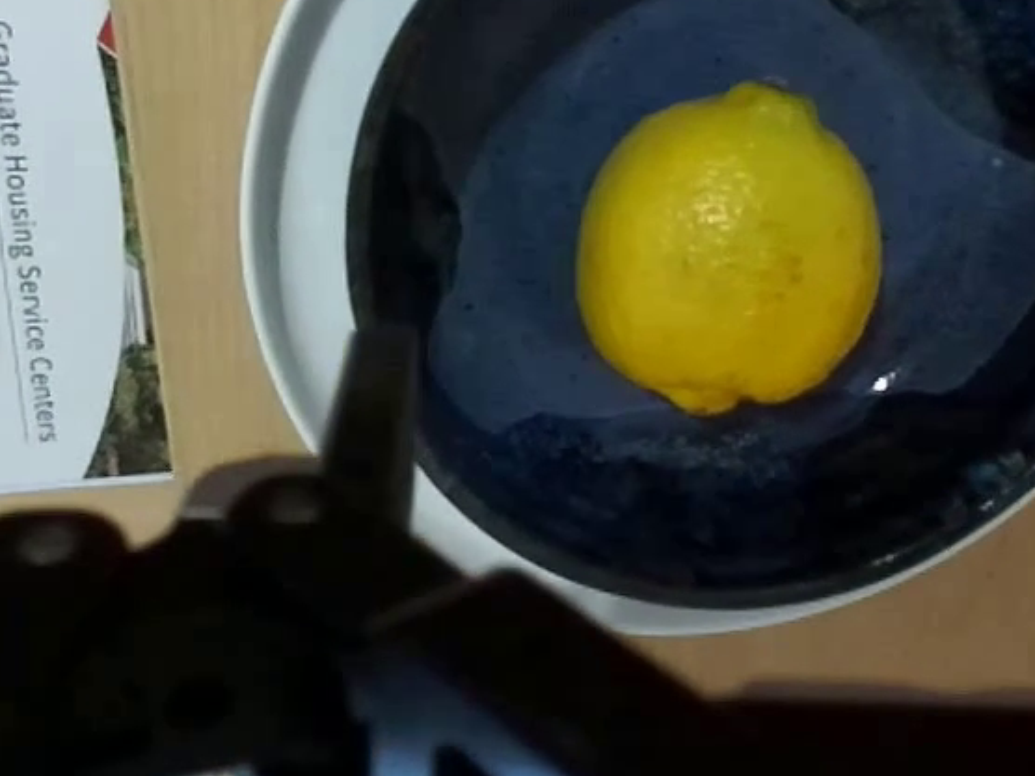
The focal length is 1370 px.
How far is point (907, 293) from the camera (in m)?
0.358
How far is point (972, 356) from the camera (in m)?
0.354
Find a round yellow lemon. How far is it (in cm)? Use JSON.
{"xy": [728, 248], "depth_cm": 29.4}
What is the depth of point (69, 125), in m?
0.358
